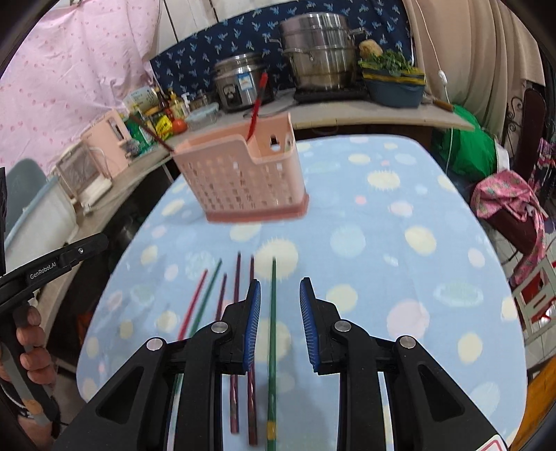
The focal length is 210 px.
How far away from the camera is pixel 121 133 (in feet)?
1.902

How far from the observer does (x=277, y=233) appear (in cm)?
31.6

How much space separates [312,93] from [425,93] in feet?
1.916

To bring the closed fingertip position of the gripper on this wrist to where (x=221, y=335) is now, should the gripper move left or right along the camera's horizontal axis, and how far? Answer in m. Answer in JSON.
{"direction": "left", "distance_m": 0.023}

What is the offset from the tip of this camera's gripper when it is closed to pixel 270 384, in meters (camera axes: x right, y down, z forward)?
(-0.010, 0.113, 0.045)

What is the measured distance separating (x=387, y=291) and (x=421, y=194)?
0.196 metres

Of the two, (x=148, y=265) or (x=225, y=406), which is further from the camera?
(x=148, y=265)

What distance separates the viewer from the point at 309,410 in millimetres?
148

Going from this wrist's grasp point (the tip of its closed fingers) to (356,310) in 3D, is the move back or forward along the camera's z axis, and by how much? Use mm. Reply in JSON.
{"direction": "forward", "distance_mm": 79}

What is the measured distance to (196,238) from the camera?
0.357m

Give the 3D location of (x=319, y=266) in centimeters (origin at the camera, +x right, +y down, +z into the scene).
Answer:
(4.9, 4.1, 25.8)

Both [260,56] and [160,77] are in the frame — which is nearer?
[260,56]

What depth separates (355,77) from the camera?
2.067 feet

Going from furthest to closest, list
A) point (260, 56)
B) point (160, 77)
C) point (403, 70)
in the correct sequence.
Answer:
point (160, 77)
point (260, 56)
point (403, 70)

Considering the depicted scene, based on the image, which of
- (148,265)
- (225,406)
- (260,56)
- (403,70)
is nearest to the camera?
(225,406)

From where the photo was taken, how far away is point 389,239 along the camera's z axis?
257 mm

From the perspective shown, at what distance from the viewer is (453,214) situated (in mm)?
254

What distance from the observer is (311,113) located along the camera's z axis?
606 millimetres

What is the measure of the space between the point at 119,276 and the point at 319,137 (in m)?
0.647

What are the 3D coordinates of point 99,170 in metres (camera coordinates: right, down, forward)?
(-0.659, -0.229, 0.557)

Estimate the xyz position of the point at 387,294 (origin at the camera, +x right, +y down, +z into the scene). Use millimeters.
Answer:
(118, 67, 209)

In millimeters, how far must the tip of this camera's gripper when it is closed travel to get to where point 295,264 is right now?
142

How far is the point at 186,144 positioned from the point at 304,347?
34.7 cm

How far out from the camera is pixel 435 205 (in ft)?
0.900

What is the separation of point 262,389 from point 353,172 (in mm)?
372

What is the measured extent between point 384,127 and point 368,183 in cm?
37.4

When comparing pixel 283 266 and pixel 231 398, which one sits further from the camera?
pixel 283 266
